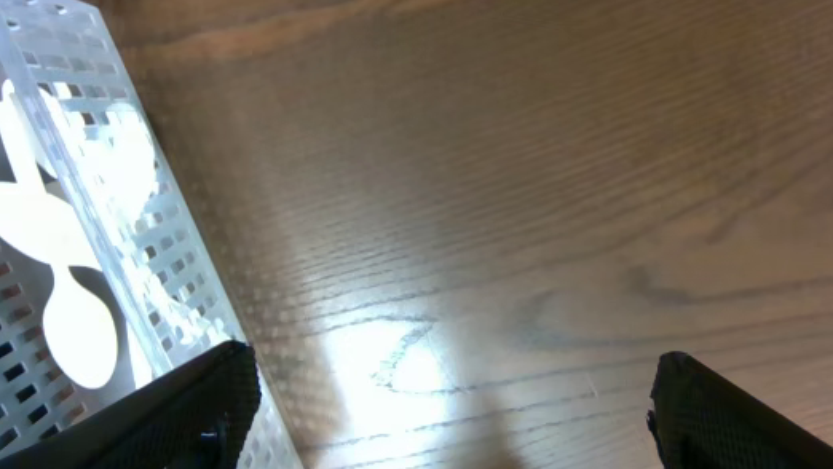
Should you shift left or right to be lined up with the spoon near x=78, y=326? Looks like left.
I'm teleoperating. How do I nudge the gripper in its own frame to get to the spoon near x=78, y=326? Move the gripper 220mm to the left, 122mm down and 169mm forward.
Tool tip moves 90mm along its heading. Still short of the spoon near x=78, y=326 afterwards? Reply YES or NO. YES
